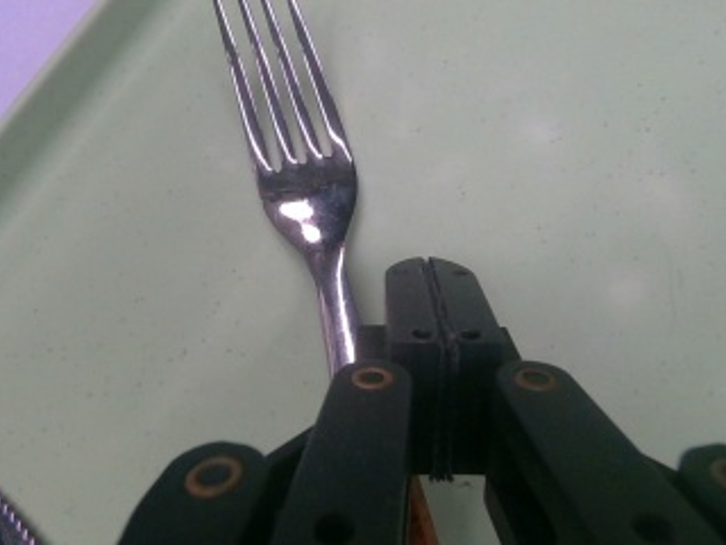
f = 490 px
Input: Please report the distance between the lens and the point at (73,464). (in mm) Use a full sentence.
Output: The scene depth at the point at (73,464) is 111 mm.
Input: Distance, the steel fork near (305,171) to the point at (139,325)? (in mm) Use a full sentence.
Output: A straight line from the steel fork near (305,171) to the point at (139,325) would be 54 mm long.
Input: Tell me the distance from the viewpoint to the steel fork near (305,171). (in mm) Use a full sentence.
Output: The steel fork near (305,171) sits 121 mm from the camera.
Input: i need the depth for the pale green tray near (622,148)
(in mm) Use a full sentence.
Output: Looking through the camera, the pale green tray near (622,148) is about 117 mm away.
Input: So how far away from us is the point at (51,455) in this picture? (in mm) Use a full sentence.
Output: The point at (51,455) lies at roughly 112 mm from the camera.
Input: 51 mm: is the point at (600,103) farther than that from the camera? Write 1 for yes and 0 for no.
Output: 1
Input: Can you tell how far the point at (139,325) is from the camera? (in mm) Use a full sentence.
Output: The point at (139,325) lies at roughly 117 mm from the camera.
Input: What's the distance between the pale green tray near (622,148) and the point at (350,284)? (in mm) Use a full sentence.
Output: Going straight from the pale green tray near (622,148) to the point at (350,284) covers 73 mm.
